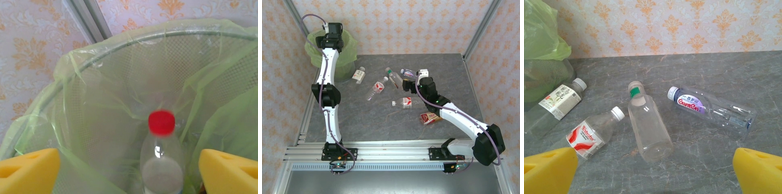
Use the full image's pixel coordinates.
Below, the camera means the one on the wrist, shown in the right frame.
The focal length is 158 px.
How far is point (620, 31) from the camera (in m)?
0.522
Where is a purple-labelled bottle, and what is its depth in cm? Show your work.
Location: (709, 107)
Endpoints: (670, 88), (751, 124)
Size in the image = √((751 − 670)² + (124 − 88)²) = 89 px
Real size ≈ 17.7 cm
Depth = focal length × real size ÷ size in the image = 158 × 17.7 ÷ 89 = 31.4 cm
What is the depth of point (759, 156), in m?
0.078
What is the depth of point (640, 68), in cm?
51.6
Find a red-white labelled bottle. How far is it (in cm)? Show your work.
Location: (590, 135)
Endpoints: (579, 124), (598, 149)
Size in the image = √((598 − 579)² + (149 − 124)²) = 31 px
Real size ≈ 6.5 cm
Depth = focal length × real size ÷ size in the image = 158 × 6.5 ÷ 31 = 33.1 cm
